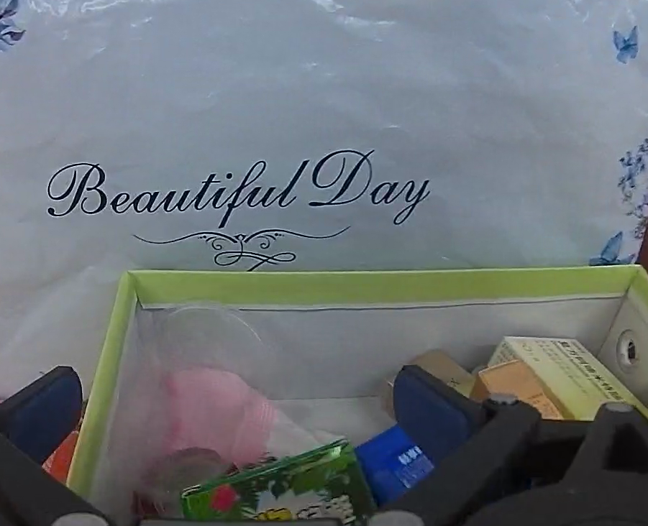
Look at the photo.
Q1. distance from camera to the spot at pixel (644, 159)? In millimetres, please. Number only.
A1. 256

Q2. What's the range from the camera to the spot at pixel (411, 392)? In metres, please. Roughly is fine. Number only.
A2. 0.13

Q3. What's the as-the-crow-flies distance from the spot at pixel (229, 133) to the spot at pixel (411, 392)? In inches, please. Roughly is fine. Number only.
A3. 5

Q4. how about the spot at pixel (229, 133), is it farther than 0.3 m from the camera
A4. No

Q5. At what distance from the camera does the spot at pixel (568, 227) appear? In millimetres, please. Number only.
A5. 268

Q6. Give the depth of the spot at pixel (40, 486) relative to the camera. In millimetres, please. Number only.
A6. 64

